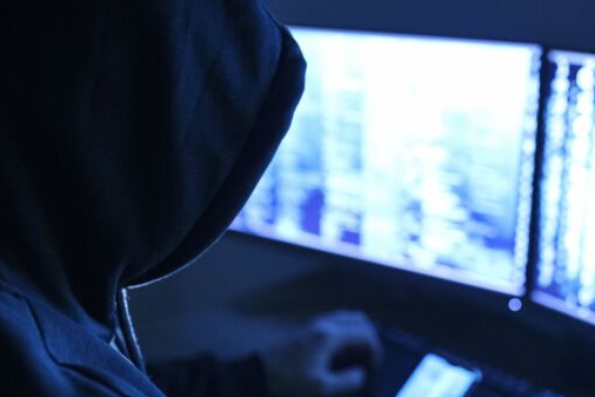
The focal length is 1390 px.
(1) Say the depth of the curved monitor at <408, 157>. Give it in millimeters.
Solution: 1737 mm from the camera.
